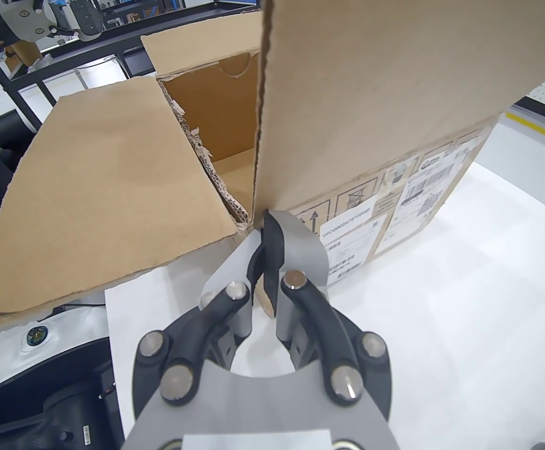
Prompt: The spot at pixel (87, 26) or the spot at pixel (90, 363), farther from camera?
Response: spot at pixel (90, 363)

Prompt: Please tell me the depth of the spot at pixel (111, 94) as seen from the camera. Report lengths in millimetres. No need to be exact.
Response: 259

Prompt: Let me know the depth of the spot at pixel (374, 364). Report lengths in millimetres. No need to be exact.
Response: 68

